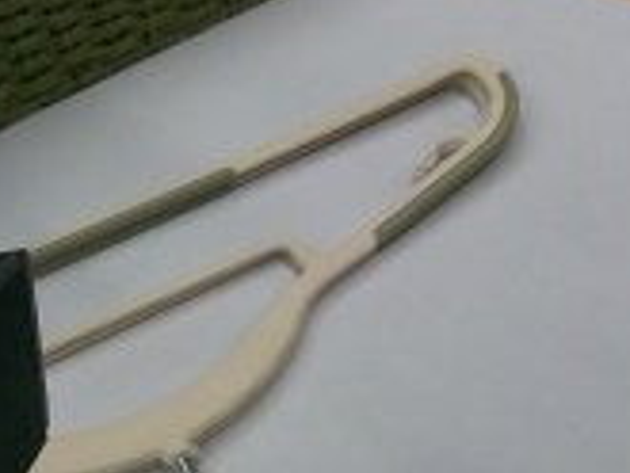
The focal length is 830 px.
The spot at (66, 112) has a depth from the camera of 0.437 m.
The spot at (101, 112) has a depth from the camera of 0.432 m.
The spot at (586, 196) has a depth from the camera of 0.327 m.
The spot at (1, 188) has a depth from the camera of 0.388 m.
